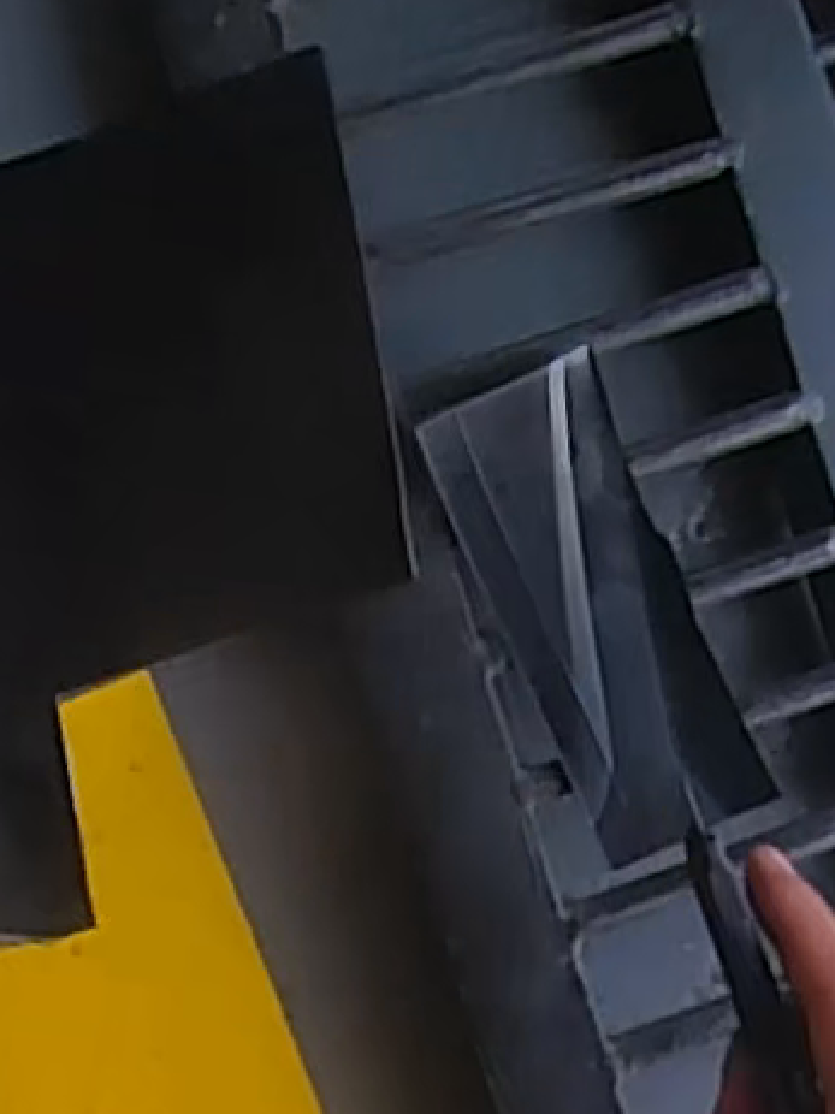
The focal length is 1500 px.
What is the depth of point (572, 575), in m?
0.44
